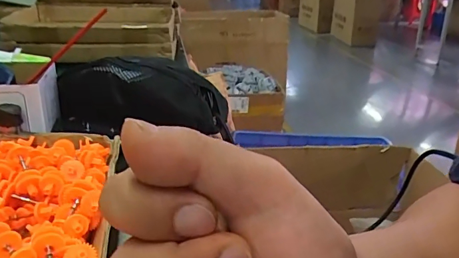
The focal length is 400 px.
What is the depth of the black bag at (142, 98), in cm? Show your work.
Edges: (58, 93), (227, 101)
Real size ≈ 23.9 cm
Size in pixels = √((227 − 58)² + (101 − 93)²) = 169 px
Depth = focal length × real size / size in pixels = 400 × 23.9 / 169 = 56.6 cm
